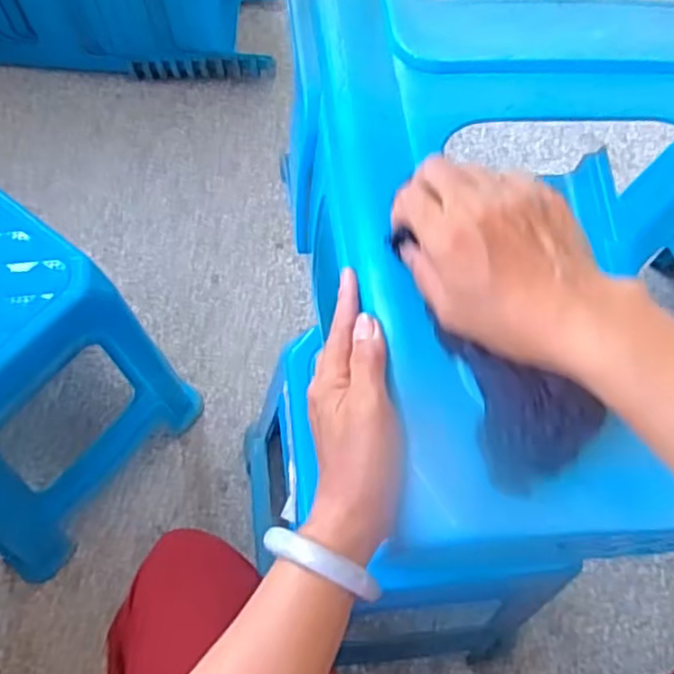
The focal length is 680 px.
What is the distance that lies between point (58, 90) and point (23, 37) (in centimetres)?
13.5

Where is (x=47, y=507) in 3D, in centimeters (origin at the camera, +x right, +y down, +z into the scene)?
(-41.7, 24.4, 98.8)

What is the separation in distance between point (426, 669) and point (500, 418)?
79.2 centimetres

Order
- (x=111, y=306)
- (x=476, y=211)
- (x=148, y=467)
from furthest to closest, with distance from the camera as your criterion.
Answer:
(x=148, y=467) → (x=111, y=306) → (x=476, y=211)

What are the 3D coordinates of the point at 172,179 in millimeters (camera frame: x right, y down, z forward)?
(-362, -347, 1462)

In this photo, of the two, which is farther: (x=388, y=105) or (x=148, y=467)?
(x=148, y=467)

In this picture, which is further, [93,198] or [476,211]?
[93,198]

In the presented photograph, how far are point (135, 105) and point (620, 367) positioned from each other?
1488 millimetres

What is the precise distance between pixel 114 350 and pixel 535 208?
680mm

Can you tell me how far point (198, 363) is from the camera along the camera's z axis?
124.5 cm

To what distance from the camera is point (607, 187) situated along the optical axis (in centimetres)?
78.8

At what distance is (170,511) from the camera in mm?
1121

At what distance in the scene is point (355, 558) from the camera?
1.242 feet

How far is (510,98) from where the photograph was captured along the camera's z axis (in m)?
0.46

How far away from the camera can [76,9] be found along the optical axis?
4.719 ft

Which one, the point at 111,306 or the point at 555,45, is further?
the point at 111,306

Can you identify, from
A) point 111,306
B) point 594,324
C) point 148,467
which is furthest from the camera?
point 148,467

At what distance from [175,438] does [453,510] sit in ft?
2.77

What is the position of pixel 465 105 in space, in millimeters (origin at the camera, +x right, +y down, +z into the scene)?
(87, -158, 455)

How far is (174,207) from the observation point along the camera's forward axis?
142.8 cm

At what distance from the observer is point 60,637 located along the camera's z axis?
1035 mm

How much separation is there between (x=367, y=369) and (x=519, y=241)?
0.11 meters

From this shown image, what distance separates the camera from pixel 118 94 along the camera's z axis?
5.124 ft
